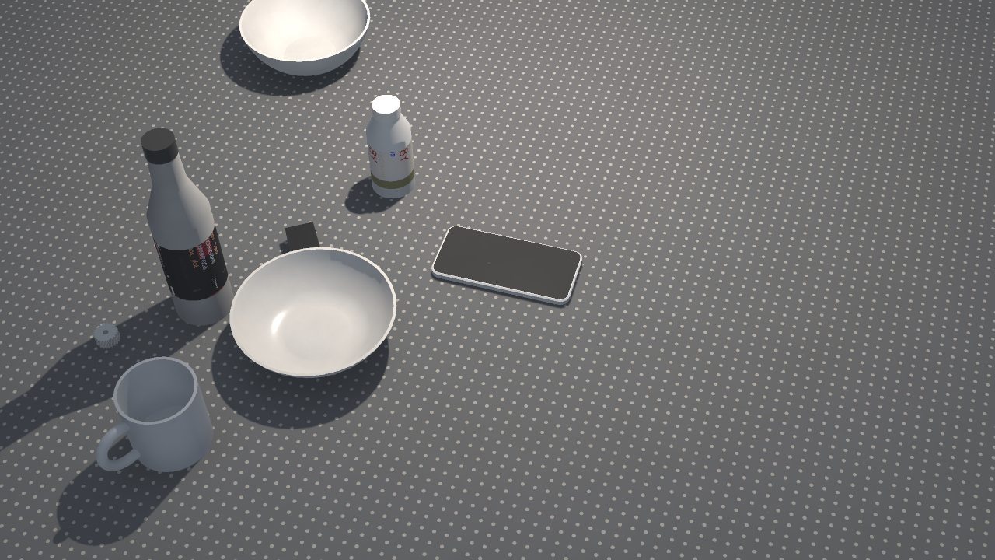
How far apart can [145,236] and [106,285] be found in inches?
2.93

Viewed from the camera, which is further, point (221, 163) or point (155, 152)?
point (221, 163)

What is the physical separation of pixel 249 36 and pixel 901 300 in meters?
0.820

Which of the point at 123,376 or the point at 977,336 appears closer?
the point at 123,376

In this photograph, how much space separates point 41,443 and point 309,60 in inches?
21.30

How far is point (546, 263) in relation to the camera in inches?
52.04

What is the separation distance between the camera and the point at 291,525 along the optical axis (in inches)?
44.50

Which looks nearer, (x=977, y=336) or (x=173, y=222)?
(x=173, y=222)

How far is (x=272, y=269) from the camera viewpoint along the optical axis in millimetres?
1283

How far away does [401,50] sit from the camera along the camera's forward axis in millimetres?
1565

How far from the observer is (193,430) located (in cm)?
114.4

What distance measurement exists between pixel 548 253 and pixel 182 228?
0.383 metres

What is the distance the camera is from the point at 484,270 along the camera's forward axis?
4.317 ft

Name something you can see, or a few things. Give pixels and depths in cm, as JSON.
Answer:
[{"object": "phone", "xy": [507, 264], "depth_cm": 132.1}, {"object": "mug", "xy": [155, 401], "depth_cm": 119.7}]

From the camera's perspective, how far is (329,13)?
1.578 metres

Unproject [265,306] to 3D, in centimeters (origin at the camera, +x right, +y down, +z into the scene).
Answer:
(-23.6, 2.7, 127.7)

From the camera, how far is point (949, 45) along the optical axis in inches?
61.54

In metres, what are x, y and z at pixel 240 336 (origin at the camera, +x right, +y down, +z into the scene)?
(-0.252, 0.055, 1.229)
